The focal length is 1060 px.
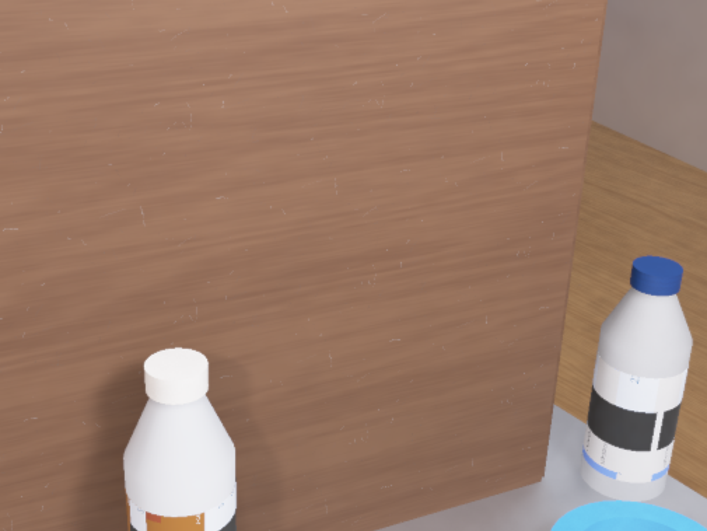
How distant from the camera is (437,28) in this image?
537mm

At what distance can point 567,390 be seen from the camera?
231.2 centimetres

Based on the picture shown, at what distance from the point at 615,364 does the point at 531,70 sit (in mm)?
202

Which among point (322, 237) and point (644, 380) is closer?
point (322, 237)

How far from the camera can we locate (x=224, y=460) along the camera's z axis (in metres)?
0.52

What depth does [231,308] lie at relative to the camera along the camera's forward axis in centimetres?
54.9

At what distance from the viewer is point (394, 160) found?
55.7 centimetres

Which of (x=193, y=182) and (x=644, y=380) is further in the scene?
(x=644, y=380)

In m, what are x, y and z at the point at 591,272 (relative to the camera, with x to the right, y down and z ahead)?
(0.633, 0.018, 2.850)

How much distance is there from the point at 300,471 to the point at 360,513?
0.06 m

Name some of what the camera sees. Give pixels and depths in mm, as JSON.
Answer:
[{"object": "bottle", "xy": [179, 478], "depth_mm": 503}]

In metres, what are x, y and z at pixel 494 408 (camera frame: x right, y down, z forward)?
(0.088, 0.089, 0.666)

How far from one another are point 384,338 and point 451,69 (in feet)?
0.51

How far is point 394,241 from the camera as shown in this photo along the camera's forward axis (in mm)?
579

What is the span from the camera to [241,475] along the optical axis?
0.60m

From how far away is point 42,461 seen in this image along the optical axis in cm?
53.5

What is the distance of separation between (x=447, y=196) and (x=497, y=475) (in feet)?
0.69
